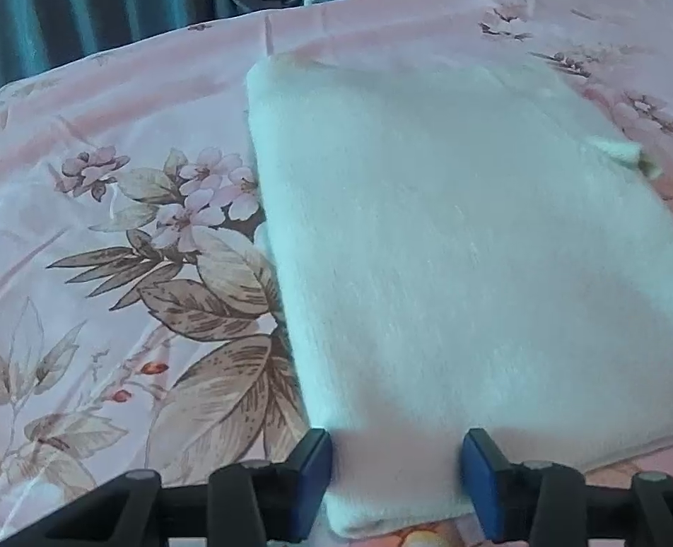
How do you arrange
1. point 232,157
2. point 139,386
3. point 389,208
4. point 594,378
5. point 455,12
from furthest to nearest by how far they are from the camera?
point 455,12, point 232,157, point 389,208, point 139,386, point 594,378

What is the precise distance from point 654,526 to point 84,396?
0.631 feet

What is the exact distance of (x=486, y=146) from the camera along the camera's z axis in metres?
0.237

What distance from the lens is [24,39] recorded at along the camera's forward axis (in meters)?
1.251

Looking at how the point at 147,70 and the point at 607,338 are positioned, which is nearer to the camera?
the point at 607,338

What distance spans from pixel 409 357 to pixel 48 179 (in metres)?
0.272

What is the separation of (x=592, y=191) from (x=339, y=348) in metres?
0.140

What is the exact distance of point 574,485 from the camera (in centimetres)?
8.6

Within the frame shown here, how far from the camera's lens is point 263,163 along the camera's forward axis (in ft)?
0.823

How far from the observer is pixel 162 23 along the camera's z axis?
1403 millimetres

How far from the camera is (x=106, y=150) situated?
0.328m

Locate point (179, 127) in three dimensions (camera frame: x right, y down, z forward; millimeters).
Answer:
(-108, -100, 339)

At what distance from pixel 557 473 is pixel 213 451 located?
11.8cm

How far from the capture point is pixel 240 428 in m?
0.179

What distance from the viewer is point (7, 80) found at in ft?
4.347

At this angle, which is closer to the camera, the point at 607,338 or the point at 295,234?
the point at 607,338

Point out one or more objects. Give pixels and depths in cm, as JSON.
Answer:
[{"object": "cream-white folded garment", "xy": [463, 264], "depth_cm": 19.1}, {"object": "pink floral bedsheet", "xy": [59, 280], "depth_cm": 23.6}]

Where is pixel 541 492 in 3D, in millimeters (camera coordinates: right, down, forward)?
(37, 40, 86)
